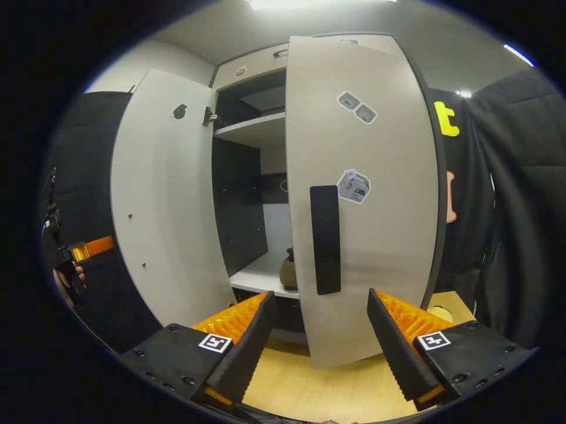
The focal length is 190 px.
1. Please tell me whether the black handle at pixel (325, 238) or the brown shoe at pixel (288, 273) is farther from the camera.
the brown shoe
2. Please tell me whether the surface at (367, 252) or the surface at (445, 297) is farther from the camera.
the surface at (445, 297)
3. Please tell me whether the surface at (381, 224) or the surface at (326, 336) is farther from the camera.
the surface at (326, 336)
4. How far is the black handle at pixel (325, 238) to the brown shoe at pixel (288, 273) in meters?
0.204 meters
